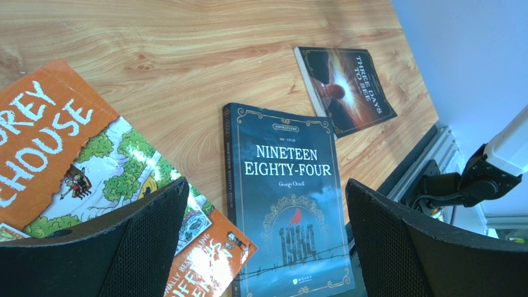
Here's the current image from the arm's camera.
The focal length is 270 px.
Prompt: If horizontal pixel positions are counted from the image's left edge, is the orange book's value larger or smaller than the gripper's?
Response: smaller

Prompt: To approach the orange book from its side facing away from the gripper, should you come in from the left or right, in the camera's view?
Response: left

